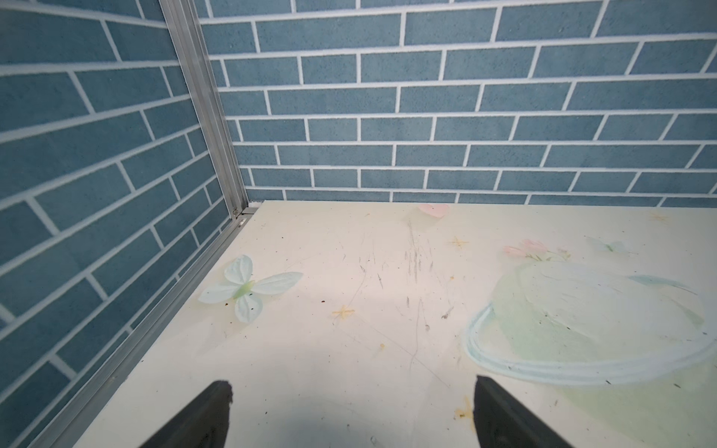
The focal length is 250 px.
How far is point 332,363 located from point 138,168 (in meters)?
0.330

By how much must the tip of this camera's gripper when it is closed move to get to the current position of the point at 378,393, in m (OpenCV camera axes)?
(0.023, 0.066, 0.108)

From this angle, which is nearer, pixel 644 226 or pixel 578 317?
pixel 578 317

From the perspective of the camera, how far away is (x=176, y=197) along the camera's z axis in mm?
383

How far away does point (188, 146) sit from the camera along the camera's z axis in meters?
0.402

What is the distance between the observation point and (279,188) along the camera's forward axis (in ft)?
1.679

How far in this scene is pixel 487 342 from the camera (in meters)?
0.233

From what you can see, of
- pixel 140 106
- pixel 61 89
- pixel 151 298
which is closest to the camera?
pixel 61 89

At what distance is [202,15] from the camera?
370mm

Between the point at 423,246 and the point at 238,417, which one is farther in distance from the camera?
the point at 423,246

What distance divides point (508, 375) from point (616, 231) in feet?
1.060

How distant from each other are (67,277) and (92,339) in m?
0.072

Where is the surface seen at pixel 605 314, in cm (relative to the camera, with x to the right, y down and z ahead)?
(25.9, 7.0, 25.4)

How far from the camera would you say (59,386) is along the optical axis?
9.64 inches

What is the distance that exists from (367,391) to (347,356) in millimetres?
33

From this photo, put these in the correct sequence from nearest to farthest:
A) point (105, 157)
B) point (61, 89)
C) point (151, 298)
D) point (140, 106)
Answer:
point (61, 89) < point (105, 157) < point (140, 106) < point (151, 298)

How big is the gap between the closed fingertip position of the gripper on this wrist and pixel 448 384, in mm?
150

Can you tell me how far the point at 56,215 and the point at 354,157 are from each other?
38.2cm

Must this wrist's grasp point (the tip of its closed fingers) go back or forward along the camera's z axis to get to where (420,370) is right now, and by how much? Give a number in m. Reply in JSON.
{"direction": "forward", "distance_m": 0.121}

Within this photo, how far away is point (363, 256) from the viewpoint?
0.341 m

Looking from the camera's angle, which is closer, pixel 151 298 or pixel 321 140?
pixel 151 298

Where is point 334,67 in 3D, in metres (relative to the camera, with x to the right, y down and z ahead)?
(-0.025, -0.250, 0.388)

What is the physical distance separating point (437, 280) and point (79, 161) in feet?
1.313

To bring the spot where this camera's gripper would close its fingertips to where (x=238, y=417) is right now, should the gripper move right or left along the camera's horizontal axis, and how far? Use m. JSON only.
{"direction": "left", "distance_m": 0.087}

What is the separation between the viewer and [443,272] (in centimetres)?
31.0

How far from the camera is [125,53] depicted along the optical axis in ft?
0.978

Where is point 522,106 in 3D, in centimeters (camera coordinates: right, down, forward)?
(26.7, -19.4, 38.8)
